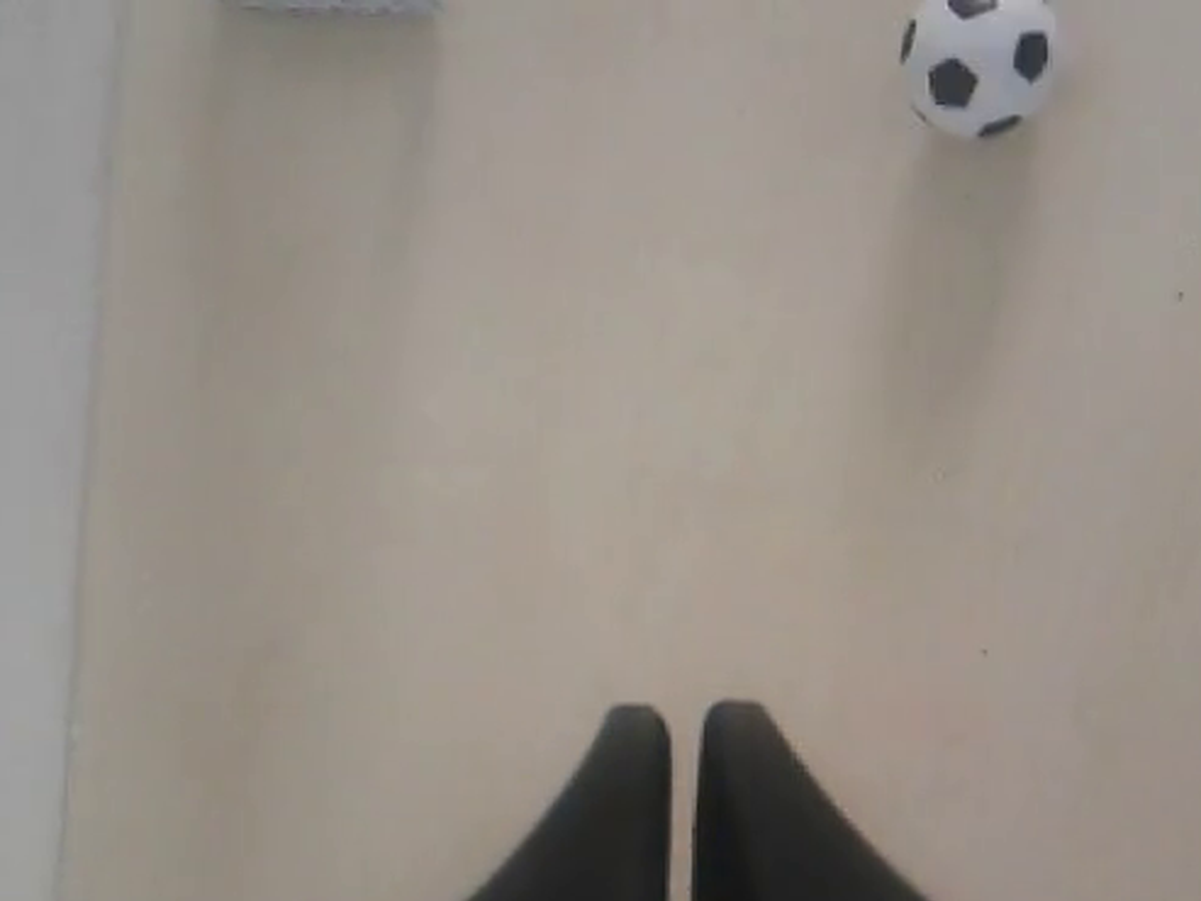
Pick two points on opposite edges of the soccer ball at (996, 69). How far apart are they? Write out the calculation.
True span ≈ 3.3 cm
Edges: (902, 69), (1056, 69)
Span in pixels = 1056 - 902 = 154 px
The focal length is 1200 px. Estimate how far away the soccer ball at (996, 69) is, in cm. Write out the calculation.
Distance = focal length * true span / span in pixels = 1200 * 3.3 / 154 = 25.7 cm
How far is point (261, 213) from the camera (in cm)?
40.6
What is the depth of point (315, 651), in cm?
41.1
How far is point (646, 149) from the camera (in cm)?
33.6
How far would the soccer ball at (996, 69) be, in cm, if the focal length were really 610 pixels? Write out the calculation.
Distance = focal length * true span / span in pixels = 610 * 3.3 / 154 = 13.1 cm
